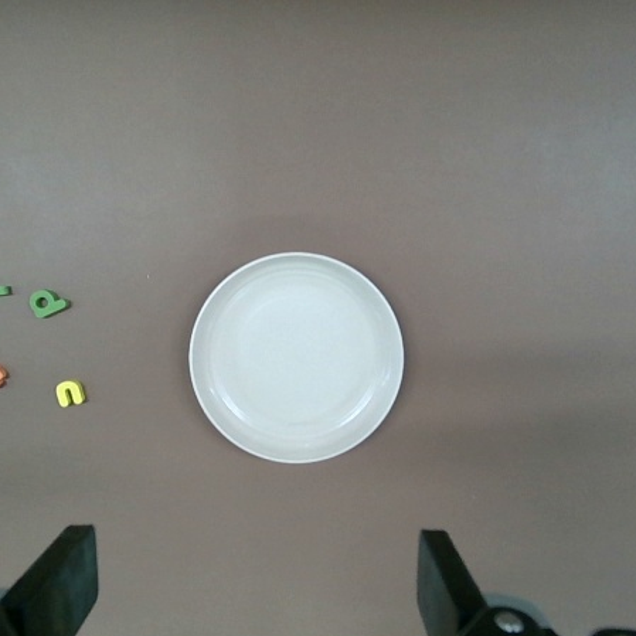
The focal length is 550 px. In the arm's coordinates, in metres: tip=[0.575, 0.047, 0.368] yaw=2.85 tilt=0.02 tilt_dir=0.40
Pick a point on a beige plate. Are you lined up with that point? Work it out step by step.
Beige plate: pixel (296, 357)
Spot straight below the gripper: (289, 355)
Error right in the image ~ 0.007 m
Error up in the image ~ -0.002 m
Image right, in the arm's axes = (cos(yaw), sin(yaw)) = (cos(2.85), sin(2.85)) = (-0.958, 0.287)
Image up, in the arm's axes = (-sin(yaw), cos(yaw)) = (-0.287, -0.958)
Move = error right * image right + error up * image up = 0.007 * (-0.958, 0.287) + (-0.002) * (-0.287, -0.958) = (-0.006, 0.004) m
Target = tip + move = (0.575, 0.047) + (-0.006, 0.004) = (0.569, 0.051) m
Length of the move = sqrt((-0.006)**2 + 0.004**2) = 0.007 m
Lined up (within 0.02 m)? 0.007 < 0.02, so yes
